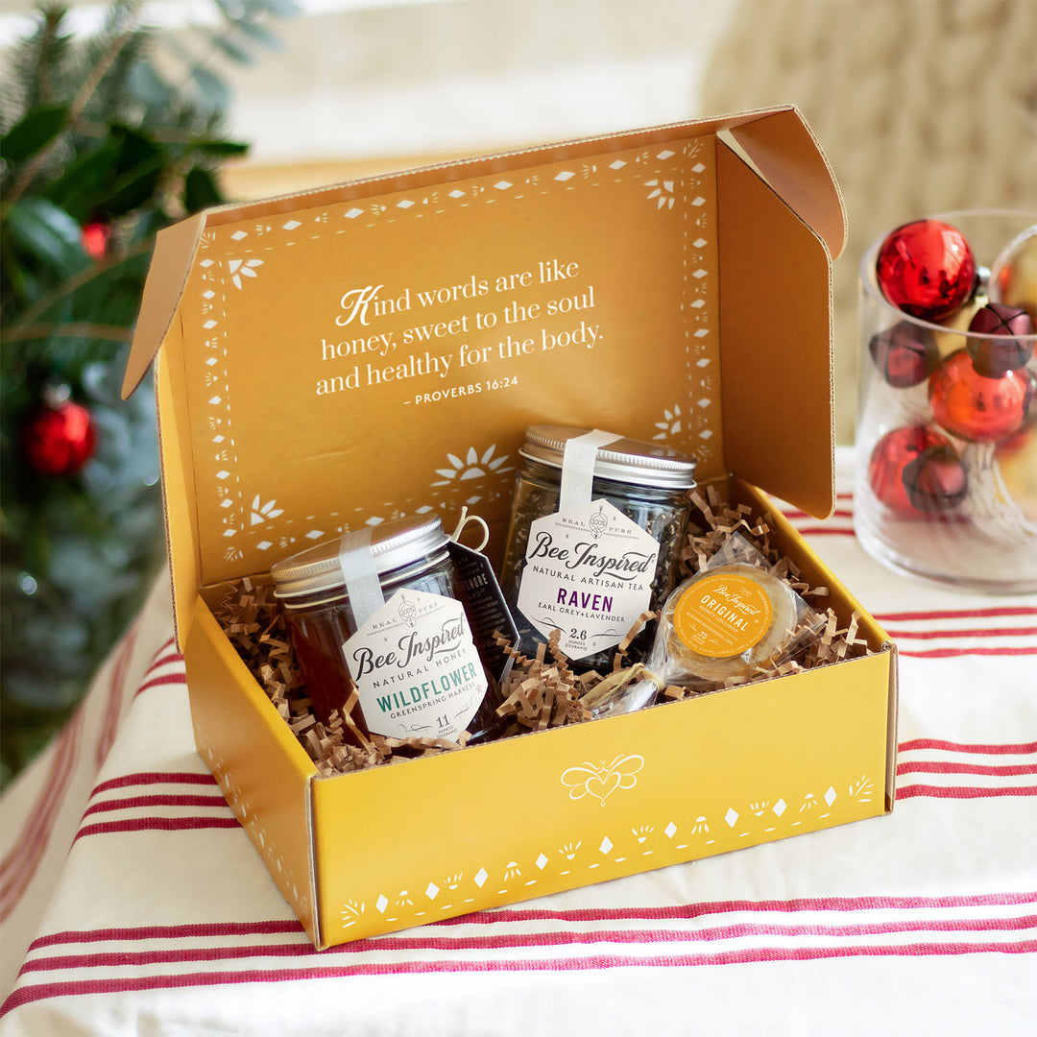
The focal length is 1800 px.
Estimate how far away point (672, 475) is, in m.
0.734
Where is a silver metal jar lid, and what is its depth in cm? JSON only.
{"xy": [384, 551], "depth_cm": 68.2}
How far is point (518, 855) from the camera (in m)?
0.661
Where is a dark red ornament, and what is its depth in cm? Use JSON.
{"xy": [926, 269], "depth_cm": 78.9}
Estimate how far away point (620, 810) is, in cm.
66.5
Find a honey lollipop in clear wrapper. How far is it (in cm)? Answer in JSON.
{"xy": [720, 631], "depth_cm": 69.9}
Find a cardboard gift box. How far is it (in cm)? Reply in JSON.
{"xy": [442, 418], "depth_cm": 77.0}
